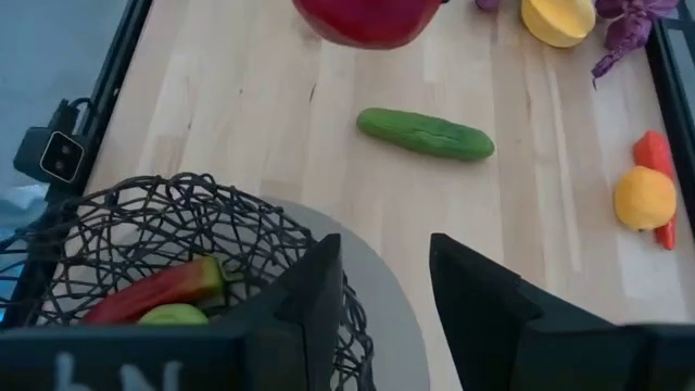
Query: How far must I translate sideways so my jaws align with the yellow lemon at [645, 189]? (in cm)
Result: 33.1 cm right
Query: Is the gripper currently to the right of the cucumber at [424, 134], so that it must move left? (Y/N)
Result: N
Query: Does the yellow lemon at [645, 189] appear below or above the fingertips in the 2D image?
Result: above
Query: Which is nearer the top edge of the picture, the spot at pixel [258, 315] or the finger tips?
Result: the finger tips
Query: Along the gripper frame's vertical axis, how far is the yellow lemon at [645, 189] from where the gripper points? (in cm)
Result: 8.0 cm down
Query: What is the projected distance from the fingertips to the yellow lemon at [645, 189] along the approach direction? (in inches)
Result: 10.9 in
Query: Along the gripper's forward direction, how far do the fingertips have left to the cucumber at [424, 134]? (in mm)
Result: 307 mm
